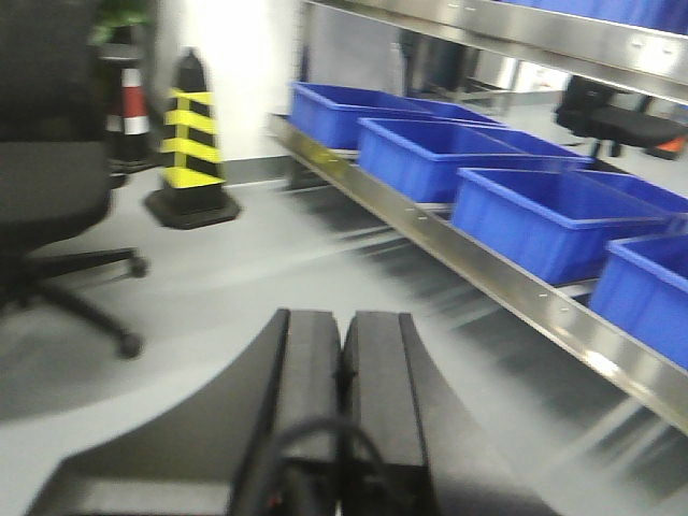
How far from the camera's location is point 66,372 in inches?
53.53

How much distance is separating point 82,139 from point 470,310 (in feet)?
4.506

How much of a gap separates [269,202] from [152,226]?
560 millimetres

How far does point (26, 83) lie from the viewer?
1.476 meters

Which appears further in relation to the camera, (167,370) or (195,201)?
(195,201)

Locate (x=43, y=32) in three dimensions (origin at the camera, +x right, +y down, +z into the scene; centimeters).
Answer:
(-78.0, -54.1, 144.7)

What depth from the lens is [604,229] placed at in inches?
46.74

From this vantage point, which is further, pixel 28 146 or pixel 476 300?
pixel 476 300

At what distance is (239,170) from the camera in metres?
2.558

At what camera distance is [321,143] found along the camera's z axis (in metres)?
1.942

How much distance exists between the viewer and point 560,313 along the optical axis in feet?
3.687

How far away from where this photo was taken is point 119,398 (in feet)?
4.268

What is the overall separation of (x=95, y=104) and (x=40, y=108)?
145 millimetres

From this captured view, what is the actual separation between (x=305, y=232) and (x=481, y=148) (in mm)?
794

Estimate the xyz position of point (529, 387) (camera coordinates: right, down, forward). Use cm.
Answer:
(55.7, 43.7, 151.8)

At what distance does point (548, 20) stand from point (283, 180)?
175.5 cm

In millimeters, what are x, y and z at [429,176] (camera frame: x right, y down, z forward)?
(273, -160, 1503)

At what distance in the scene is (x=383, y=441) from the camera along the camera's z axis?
81 mm

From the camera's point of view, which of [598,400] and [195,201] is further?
[195,201]

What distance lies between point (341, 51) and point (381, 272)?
3.433 ft

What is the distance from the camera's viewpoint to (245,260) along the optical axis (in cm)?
198.6

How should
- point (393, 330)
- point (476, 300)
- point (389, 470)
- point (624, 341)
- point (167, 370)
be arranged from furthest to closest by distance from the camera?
point (476, 300)
point (167, 370)
point (624, 341)
point (393, 330)
point (389, 470)

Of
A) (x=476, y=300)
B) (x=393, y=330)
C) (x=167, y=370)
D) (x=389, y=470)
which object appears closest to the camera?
(x=389, y=470)
